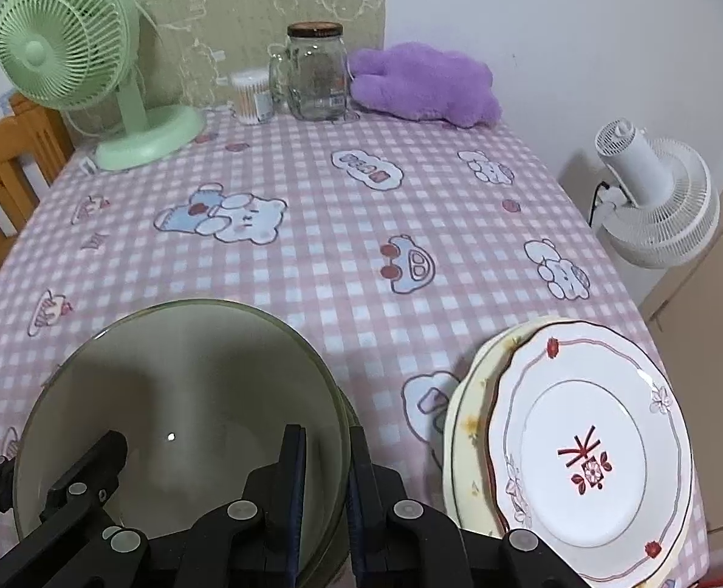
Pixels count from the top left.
Report the depth value at the spot at (173, 241). [m]
0.319 m.
Depth to the stacked plates at (585, 449), please. [m]
0.198 m.
how far apart the stacked plates at (585, 449) and the spot at (404, 170)
[m]
0.333 m.
